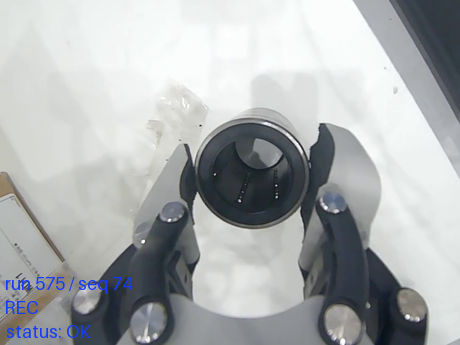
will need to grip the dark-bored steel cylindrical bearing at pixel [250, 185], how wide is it roughly 4.8cm
